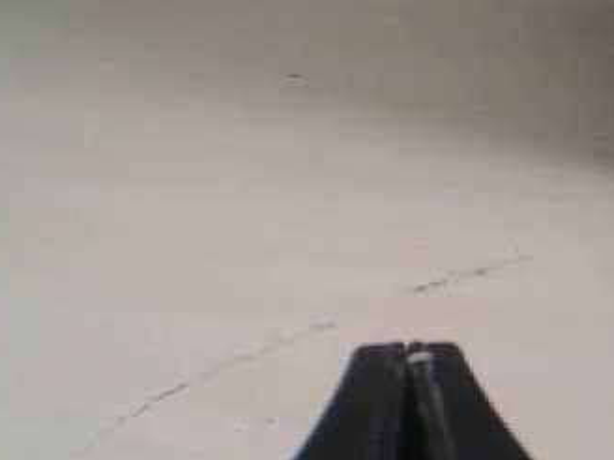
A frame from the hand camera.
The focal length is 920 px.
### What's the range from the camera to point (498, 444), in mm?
Approximately 90 mm.

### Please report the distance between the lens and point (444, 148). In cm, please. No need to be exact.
Approximately 46 cm.

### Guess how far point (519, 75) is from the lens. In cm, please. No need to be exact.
Approximately 52 cm.

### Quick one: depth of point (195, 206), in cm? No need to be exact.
Approximately 42 cm.

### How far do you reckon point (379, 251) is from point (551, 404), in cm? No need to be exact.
Approximately 10 cm.

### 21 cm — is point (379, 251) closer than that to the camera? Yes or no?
No.

